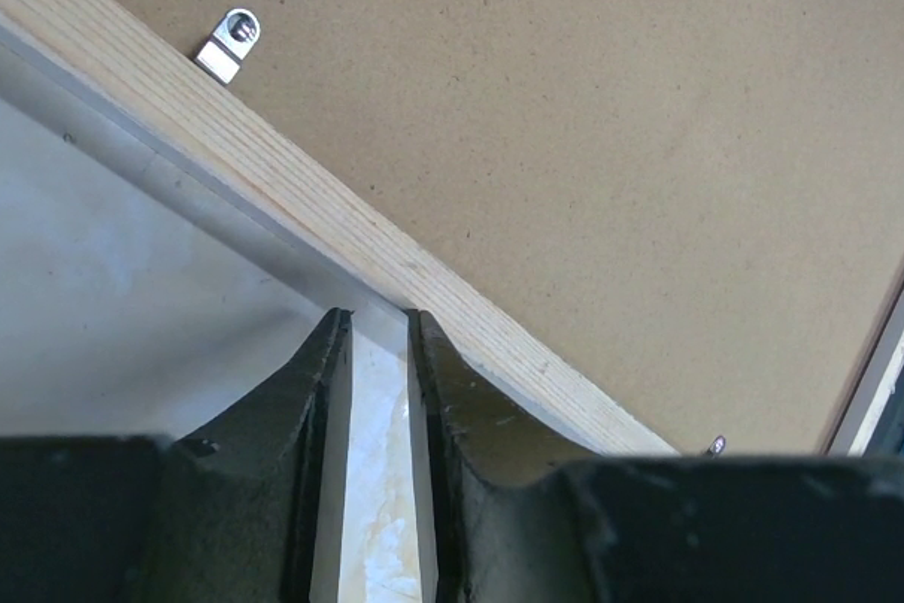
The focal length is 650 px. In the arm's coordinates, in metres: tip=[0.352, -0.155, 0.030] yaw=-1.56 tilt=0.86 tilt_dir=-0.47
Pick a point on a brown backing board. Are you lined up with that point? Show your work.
Brown backing board: pixel (634, 87)
Going straight down, the gripper lands at: (373, 325)
Error right in the image ≈ 0.093 m
Error up in the image ≈ 0.061 m
Image right, in the arm's axes = (cos(yaw), sin(yaw)) = (cos(-1.56), sin(-1.56)) = (0.011, -1.000)
Image up, in the arm's axes = (-sin(yaw), cos(yaw)) = (1.000, 0.011)
Move = error right × image right + error up × image up = 0.093 × (0.011, -1.000) + 0.061 × (1.000, 0.011) = (0.062, -0.092) m
Target = tip + move = (0.352, -0.155) + (0.062, -0.092) = (0.414, -0.247) m
Length of the move = √(0.062² + (-0.092)²) = 0.111 m
Lined up (within 0.02 m)? 0.111 ≥ 0.02, so no
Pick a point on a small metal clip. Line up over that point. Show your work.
Small metal clip: pixel (234, 36)
Going straight down, the gripper lands at: (373, 325)
Error right in the image ≈ -0.031 m
Error up in the image ≈ 0.063 m
Image right, in the arm's axes = (cos(yaw), sin(yaw)) = (cos(-1.56), sin(-1.56)) = (0.011, -1.000)
Image up, in the arm's axes = (-sin(yaw), cos(yaw)) = (1.000, 0.011)
Move = error right × image right + error up × image up = -0.031 × (0.011, -1.000) + 0.063 × (1.000, 0.011) = (0.063, 0.032) m
Target = tip + move = (0.352, -0.155) + (0.063, 0.032) = (0.415, -0.123) m
Length of the move = √(0.063² + 0.032²) = 0.071 m
Lined up before the move (within 0.02 m)? 0.071 ≥ 0.02, so no
